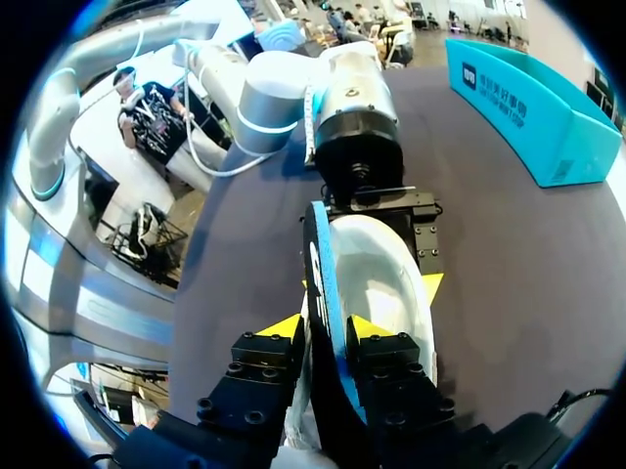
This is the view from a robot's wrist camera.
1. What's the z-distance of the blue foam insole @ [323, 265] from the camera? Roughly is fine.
Approx. 0.11 metres
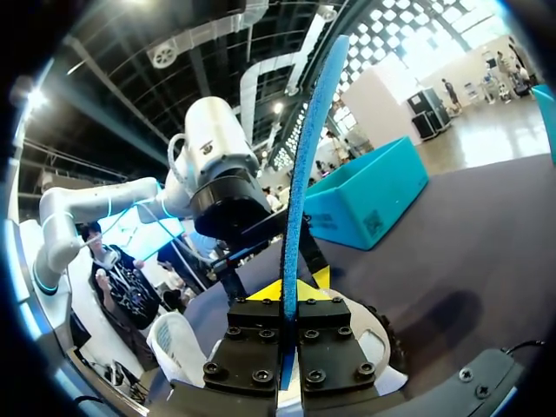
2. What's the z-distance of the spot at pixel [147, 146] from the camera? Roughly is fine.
Approx. 4.41 metres
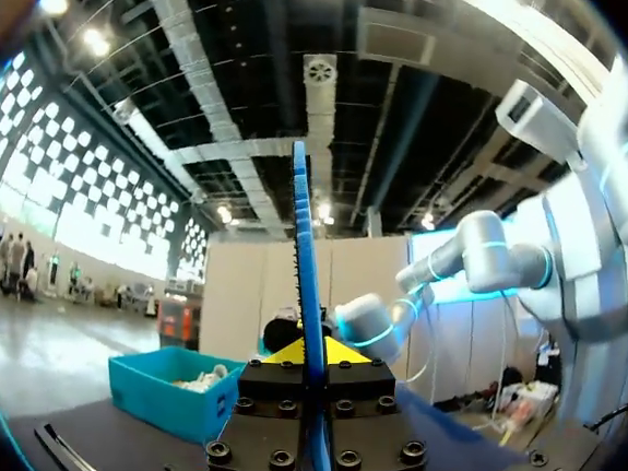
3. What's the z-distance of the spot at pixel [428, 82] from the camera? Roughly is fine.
Approx. 4.18 metres
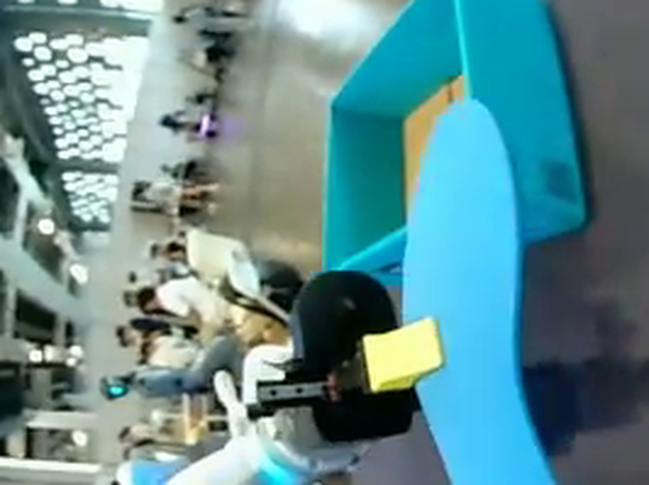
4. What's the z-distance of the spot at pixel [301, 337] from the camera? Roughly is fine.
Approx. 0.32 metres
